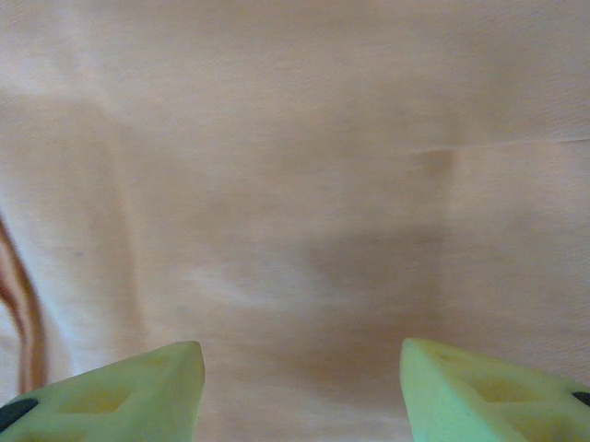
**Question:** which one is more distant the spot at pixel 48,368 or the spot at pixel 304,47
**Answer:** The spot at pixel 48,368.

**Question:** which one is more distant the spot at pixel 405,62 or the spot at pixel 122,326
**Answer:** The spot at pixel 122,326.

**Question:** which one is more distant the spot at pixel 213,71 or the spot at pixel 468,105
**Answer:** The spot at pixel 213,71.

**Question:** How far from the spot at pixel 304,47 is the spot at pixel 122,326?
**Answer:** Approximately 0.146m.

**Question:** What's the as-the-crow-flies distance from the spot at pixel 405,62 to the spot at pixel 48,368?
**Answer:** Approximately 0.218m.

